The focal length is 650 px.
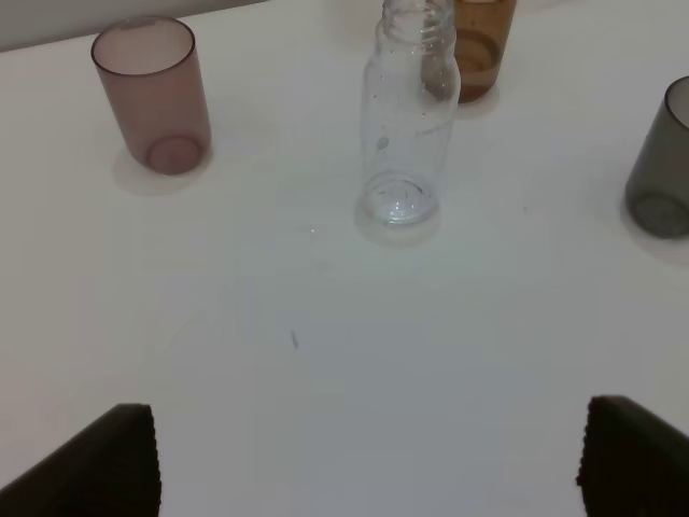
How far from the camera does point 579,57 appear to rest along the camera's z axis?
57.9 cm

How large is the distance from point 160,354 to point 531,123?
0.331 meters

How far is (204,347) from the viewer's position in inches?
15.33

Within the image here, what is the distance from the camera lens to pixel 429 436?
0.352m

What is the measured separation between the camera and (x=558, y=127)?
51.7 centimetres

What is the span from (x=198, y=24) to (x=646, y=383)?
48.7 cm

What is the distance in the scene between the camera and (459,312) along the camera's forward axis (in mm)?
404

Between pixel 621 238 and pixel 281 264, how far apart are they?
22.8cm

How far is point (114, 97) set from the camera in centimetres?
43.3

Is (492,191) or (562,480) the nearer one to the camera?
(562,480)

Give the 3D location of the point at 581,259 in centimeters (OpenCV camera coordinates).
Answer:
(15.6, 0.3, 43.1)

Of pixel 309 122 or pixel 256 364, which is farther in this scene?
pixel 309 122

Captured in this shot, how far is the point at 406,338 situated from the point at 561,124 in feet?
0.784

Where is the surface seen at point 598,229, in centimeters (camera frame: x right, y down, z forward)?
(17.3, -1.6, 44.6)

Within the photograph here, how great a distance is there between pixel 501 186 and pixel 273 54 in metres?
0.244

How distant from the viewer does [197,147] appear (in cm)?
48.0

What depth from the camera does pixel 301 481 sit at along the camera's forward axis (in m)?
0.338

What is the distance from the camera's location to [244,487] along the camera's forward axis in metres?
0.336

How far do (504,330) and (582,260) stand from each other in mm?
80

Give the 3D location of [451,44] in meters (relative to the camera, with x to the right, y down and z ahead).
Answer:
(0.060, -0.116, 0.364)

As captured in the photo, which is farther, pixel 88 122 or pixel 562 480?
pixel 88 122
